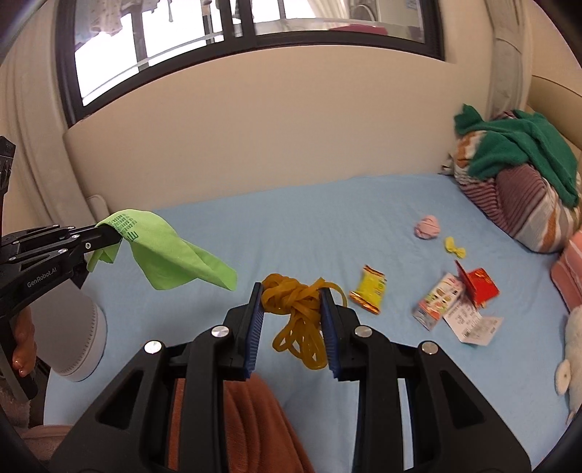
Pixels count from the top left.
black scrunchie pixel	not in the image
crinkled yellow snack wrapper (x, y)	(x=369, y=293)
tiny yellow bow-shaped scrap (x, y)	(x=454, y=248)
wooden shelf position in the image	not found
